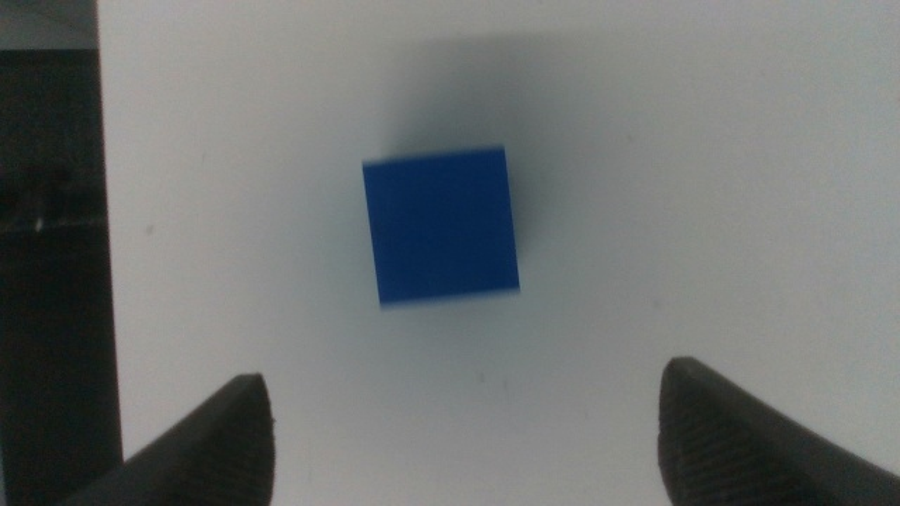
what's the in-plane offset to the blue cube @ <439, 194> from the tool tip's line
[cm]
0.8 centimeters left, 1.0 centimeters up.
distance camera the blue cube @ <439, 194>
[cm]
21.5 centimeters.
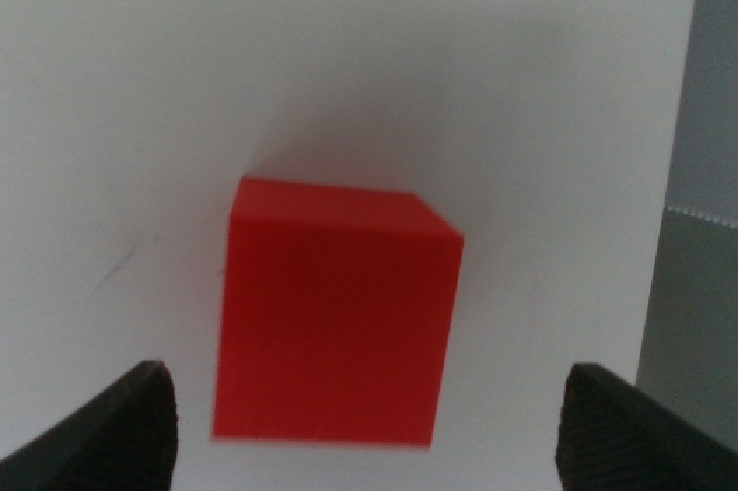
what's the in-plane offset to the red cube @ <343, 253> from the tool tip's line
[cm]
0.4 centimeters left, 2.4 centimeters up.
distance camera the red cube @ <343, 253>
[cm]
12.9 centimeters.
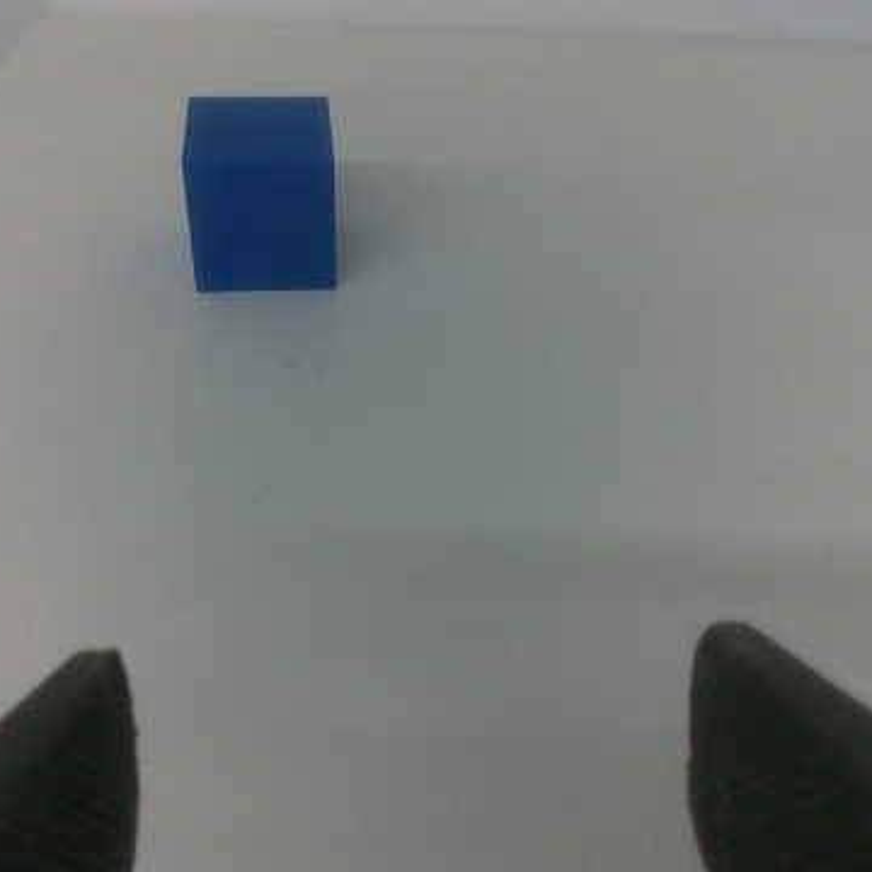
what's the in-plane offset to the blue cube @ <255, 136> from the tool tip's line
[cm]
4.8 centimeters left, 2.7 centimeters up.
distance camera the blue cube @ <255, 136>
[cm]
37.5 centimeters.
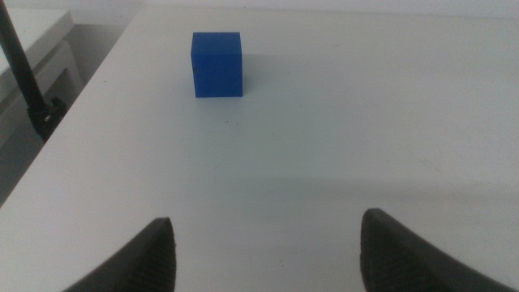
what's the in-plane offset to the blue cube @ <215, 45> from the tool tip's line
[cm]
4.8 centimeters left, 2.7 centimeters up.
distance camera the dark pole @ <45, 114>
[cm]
45.7 centimeters.
